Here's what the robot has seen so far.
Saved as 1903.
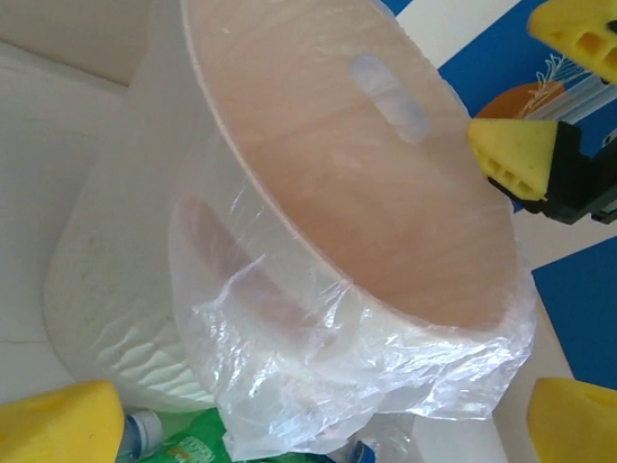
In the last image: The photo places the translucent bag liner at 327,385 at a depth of 8 in.
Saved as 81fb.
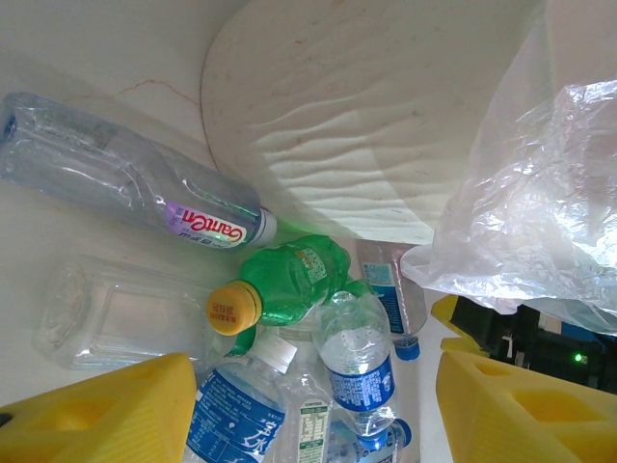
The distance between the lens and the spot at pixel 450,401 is 3 in.
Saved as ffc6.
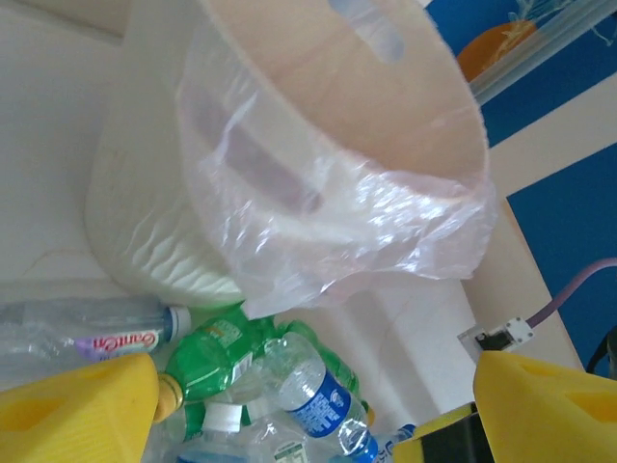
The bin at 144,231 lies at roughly 11 in from the camera.
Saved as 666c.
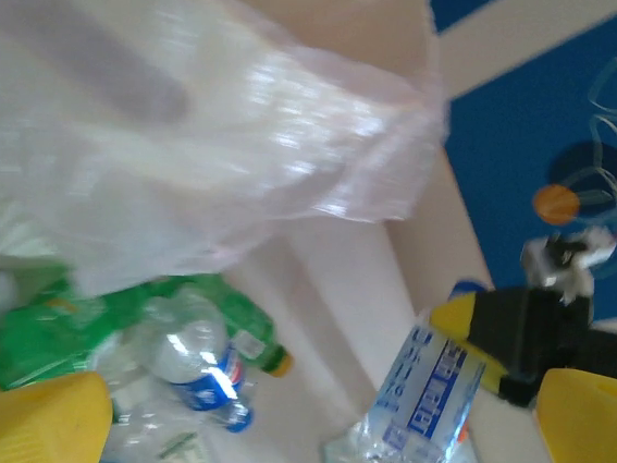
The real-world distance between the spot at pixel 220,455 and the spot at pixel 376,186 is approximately 13 in.
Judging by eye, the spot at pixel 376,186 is 7 in from the camera.
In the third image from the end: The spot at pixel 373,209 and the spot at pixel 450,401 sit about 6 in from each other.
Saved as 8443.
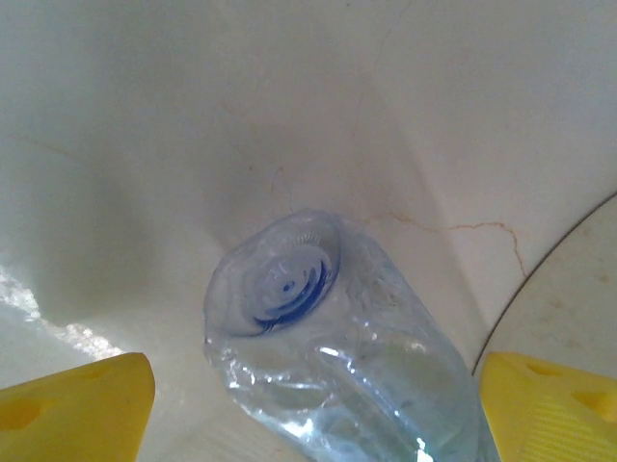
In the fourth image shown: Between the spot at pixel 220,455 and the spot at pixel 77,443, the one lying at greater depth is the spot at pixel 220,455.
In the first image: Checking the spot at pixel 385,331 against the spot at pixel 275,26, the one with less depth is the spot at pixel 385,331.
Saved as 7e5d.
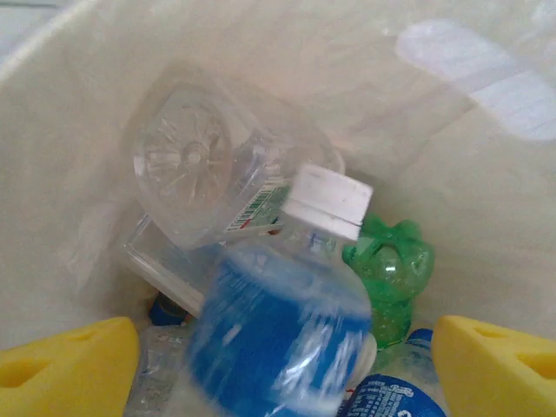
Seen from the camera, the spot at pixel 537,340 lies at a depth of 3 in.
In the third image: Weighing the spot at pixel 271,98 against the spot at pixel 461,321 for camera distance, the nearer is the spot at pixel 271,98.
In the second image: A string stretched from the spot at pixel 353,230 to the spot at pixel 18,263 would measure 8 in.
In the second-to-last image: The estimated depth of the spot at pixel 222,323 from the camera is 4 in.
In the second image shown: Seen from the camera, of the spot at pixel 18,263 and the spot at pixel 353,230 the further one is the spot at pixel 353,230.
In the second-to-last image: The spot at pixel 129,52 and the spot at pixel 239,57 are 1 in apart.
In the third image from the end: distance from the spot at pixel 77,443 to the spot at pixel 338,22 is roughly 11 in
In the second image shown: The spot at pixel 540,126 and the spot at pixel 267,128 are 6 in apart.
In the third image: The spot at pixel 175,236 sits 10 in from the camera.
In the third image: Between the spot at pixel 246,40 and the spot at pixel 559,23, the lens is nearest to the spot at pixel 246,40.
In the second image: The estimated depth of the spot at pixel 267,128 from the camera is 10 in.
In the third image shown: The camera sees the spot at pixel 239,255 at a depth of 8 in.
